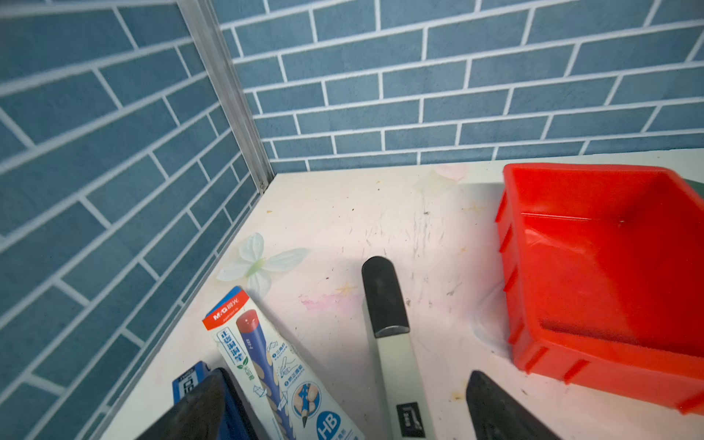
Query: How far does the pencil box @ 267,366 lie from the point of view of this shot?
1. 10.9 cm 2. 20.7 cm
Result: 2
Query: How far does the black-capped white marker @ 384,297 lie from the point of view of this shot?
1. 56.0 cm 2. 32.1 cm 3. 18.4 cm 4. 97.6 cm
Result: 3
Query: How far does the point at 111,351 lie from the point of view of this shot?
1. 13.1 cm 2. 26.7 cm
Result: 2
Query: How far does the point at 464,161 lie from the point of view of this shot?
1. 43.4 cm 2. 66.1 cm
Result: 1
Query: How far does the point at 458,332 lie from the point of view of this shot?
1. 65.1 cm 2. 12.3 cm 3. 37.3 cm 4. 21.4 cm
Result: 4
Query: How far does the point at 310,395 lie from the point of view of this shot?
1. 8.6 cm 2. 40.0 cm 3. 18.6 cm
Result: 3
